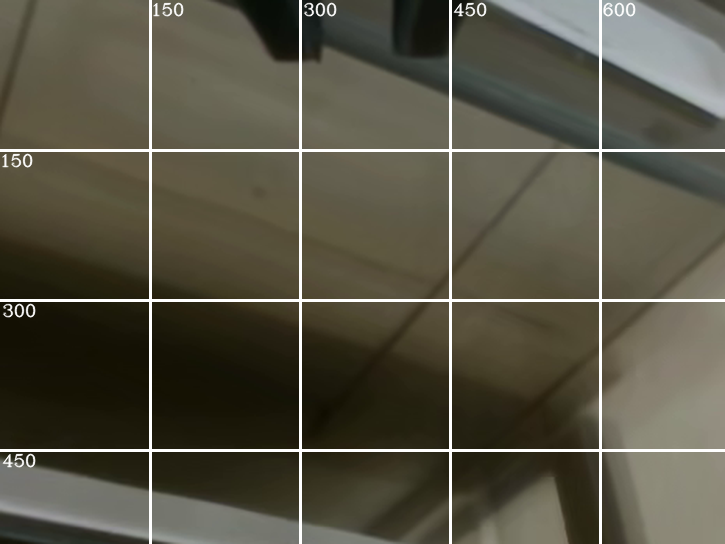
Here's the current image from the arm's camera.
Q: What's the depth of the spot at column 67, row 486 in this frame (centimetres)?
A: about 21.1 cm
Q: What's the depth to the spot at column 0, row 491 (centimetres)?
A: about 20.3 cm
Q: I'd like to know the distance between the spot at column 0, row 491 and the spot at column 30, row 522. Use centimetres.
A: about 1.0 cm
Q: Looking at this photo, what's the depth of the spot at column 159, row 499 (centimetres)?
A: about 22.0 cm
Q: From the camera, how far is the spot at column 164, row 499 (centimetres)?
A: about 22.1 cm
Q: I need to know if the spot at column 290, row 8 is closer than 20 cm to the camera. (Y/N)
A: Y
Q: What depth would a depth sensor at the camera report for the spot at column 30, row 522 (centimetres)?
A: about 20.7 cm
